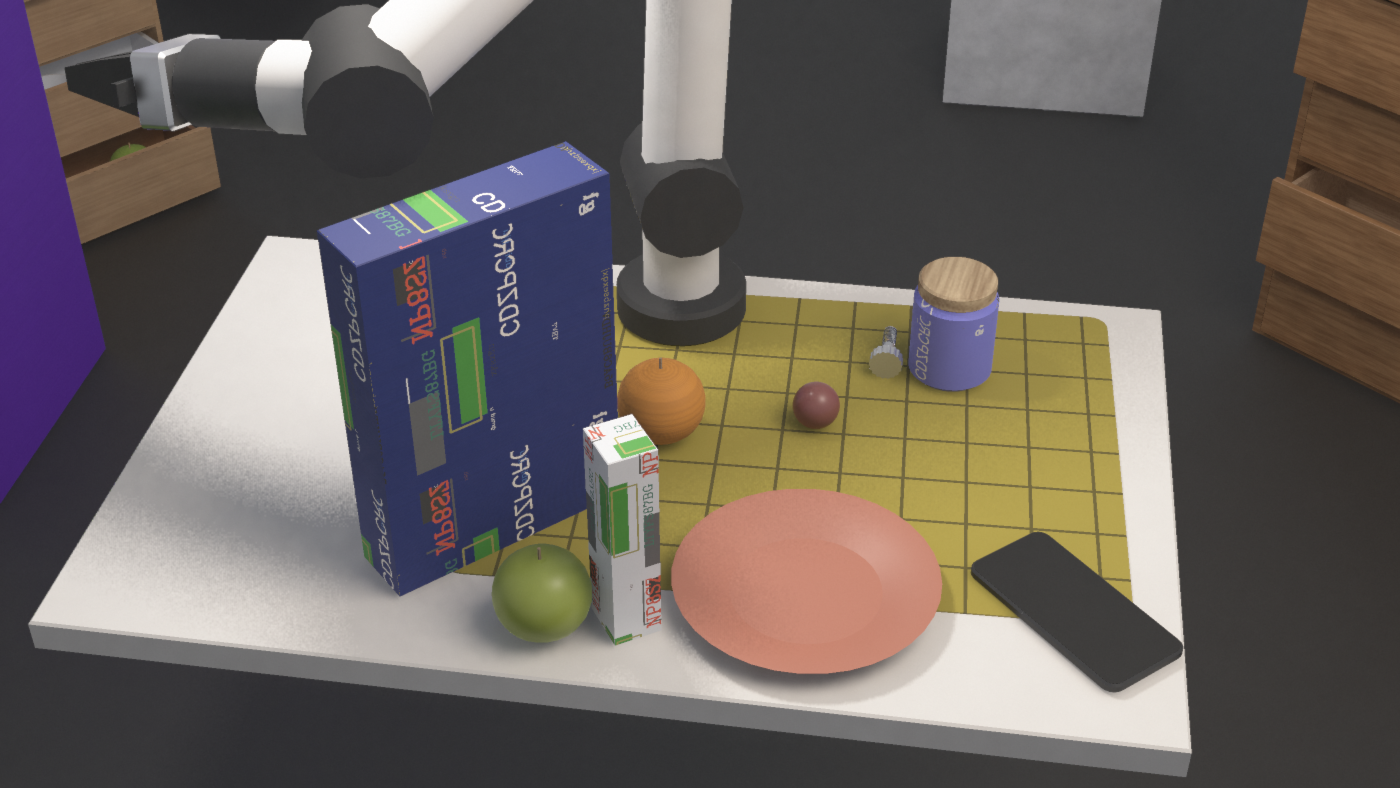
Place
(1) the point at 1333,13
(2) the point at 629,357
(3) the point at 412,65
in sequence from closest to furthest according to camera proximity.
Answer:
(3) the point at 412,65 → (2) the point at 629,357 → (1) the point at 1333,13

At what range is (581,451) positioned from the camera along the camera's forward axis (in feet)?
4.863

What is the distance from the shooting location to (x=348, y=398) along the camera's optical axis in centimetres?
136.8

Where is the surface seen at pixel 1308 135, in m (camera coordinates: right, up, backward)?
(0.859, 0.365, -2.687)

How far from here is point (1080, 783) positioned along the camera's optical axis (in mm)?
2207

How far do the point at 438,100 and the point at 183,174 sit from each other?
20.92 inches

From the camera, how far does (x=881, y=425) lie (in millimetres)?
1607

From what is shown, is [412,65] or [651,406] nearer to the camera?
[412,65]

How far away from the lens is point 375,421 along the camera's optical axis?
1339mm

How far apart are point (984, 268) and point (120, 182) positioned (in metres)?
1.916

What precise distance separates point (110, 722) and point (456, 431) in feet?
3.620

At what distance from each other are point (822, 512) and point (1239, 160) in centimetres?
208.1

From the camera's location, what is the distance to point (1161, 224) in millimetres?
3166

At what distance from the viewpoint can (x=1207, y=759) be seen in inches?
88.04

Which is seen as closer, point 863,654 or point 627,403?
point 863,654

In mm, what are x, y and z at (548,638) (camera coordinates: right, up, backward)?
(-110, -177, -1378)

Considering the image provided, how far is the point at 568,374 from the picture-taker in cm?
143.1
